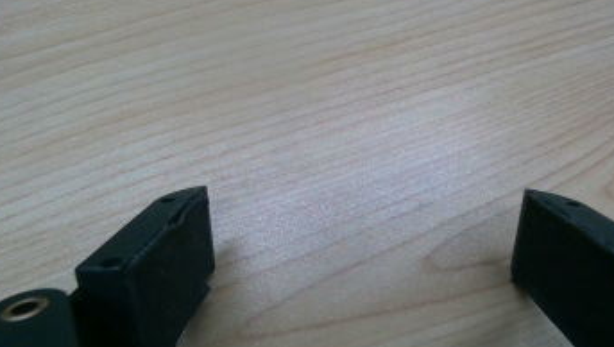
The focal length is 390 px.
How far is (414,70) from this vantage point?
13.6 centimetres

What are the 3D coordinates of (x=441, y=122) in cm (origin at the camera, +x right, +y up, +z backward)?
(4.3, 1.6, -12.4)

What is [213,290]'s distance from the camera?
0.101 metres

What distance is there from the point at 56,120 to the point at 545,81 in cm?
16.5

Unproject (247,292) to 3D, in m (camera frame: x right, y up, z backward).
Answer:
(-0.015, -0.031, -0.100)

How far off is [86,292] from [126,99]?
0.291 feet

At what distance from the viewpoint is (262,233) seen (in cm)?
10.8

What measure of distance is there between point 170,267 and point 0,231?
0.071m

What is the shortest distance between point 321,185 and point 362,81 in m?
0.043

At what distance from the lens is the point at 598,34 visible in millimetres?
143

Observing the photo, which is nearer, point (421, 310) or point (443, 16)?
point (421, 310)

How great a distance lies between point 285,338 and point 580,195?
0.093 meters

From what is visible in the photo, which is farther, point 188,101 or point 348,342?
point 188,101

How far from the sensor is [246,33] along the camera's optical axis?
0.149m

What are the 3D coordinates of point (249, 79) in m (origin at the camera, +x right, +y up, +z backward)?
(-0.020, 0.032, -0.137)

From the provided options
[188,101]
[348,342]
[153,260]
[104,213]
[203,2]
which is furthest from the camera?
[203,2]

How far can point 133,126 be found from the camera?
12.9 centimetres

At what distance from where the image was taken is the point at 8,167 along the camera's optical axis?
122 mm

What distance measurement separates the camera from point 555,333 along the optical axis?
0.091m

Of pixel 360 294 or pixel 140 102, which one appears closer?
pixel 360 294

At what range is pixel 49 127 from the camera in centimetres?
12.9

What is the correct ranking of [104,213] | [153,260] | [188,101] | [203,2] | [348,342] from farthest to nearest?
[203,2] > [188,101] > [104,213] > [348,342] > [153,260]

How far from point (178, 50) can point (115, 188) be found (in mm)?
58
